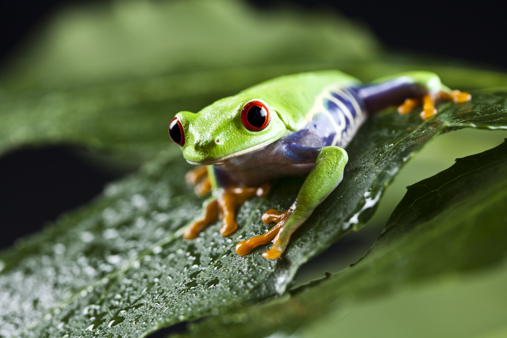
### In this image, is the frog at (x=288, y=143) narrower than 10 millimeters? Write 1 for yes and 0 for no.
0

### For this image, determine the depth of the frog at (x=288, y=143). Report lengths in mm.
roughly 102 millimeters

